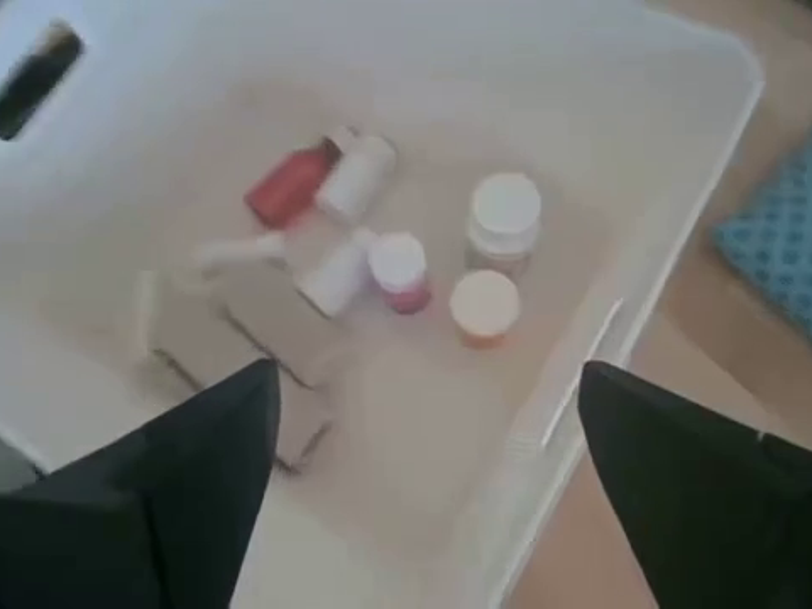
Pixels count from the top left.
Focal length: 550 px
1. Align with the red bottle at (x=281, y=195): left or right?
left
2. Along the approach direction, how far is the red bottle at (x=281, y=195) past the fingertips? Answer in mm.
373 millimeters
